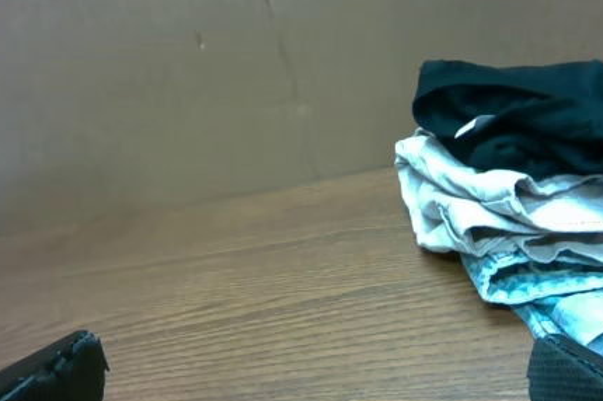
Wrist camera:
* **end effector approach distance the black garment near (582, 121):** 8.8in.
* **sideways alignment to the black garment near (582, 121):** Right by 6.9in.
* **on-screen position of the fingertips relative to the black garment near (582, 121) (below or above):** Below.
